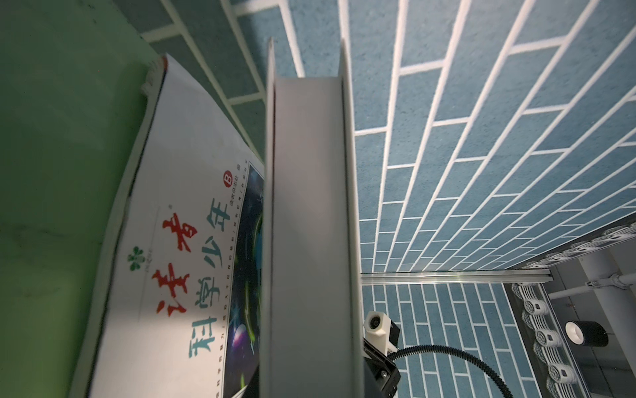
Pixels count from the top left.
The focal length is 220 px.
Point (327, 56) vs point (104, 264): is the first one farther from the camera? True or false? true
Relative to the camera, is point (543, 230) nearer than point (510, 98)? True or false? false
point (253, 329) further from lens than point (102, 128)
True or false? true
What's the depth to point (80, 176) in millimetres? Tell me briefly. It's roughly 81 millimetres from the lens.
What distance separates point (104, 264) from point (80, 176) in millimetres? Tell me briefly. My estimate is 31 millimetres.
